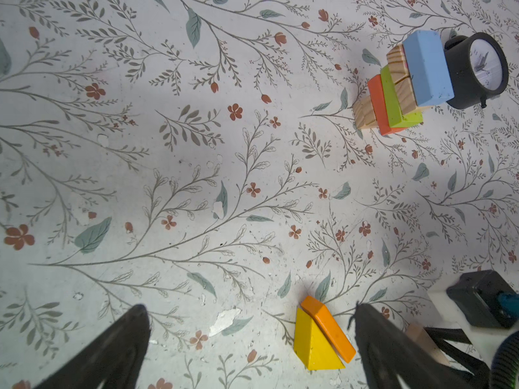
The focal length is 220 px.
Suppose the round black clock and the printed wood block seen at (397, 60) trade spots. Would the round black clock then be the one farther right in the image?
no

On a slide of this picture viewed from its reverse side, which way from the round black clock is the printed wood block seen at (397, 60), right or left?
right

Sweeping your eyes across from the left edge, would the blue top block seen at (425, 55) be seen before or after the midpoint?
after

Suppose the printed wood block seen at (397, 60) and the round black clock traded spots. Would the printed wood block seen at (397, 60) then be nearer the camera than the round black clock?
no

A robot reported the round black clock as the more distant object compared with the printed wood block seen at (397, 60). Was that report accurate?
yes

